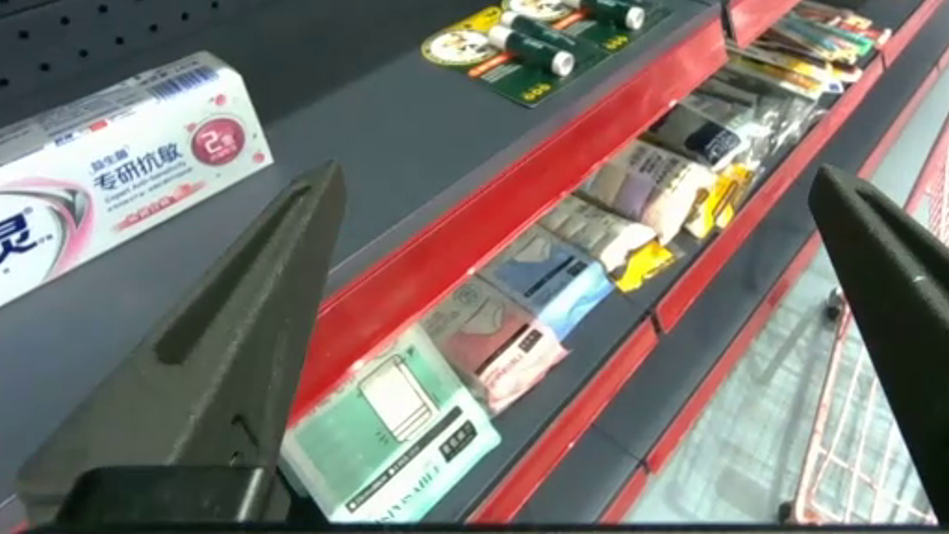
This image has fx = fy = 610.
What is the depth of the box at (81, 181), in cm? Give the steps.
Physical span ≈ 7.0 cm
Edge pixels: (47, 112), (113, 245)
Apparent span = √((113 − 47)² + (245 − 112)²) = 148 px
Depth = focal length × physical span / apparent span = 610 × 7.0 / 148 = 28.9 cm
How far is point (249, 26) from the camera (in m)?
0.50
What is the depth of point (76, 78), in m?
0.44
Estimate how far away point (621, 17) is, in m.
0.46
